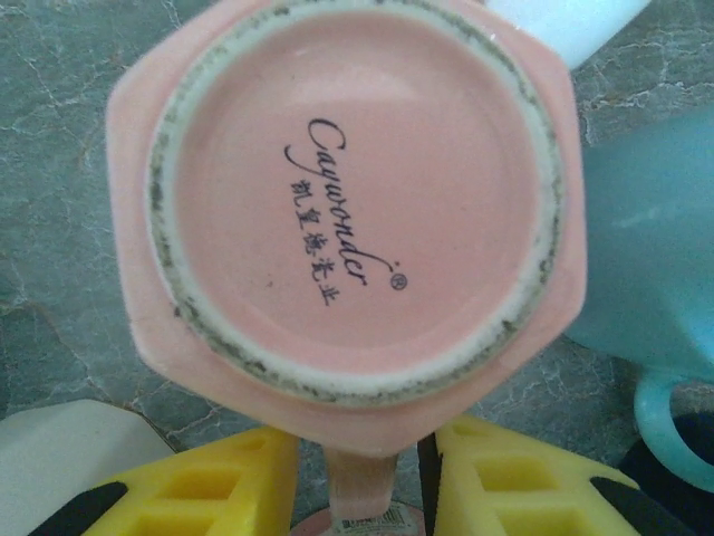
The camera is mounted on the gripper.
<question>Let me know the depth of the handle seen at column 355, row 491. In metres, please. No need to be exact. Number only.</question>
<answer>0.09</answer>
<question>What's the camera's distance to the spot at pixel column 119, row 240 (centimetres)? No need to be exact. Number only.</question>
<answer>5</answer>
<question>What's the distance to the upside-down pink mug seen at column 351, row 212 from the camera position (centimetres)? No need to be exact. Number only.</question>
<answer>5</answer>
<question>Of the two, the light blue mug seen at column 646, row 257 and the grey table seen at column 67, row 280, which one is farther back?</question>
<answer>grey table</answer>
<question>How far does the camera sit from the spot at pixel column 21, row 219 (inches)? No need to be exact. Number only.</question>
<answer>6</answer>
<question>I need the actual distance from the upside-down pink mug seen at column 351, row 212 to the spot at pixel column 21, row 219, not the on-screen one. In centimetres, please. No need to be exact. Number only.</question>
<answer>15</answer>
